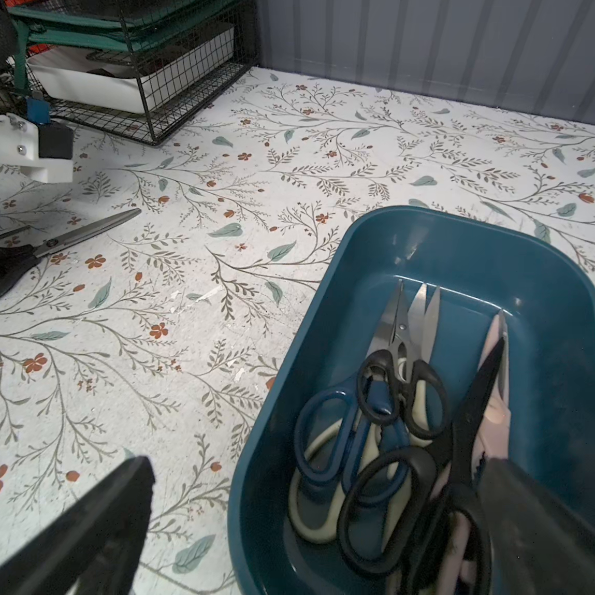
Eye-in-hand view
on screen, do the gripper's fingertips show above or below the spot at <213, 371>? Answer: below
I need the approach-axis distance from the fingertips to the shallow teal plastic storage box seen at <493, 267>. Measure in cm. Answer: 18.4 cm
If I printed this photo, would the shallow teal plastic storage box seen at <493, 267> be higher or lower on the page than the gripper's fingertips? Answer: higher
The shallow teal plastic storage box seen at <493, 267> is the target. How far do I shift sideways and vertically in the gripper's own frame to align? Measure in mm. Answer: right: 132 mm, then down: 27 mm
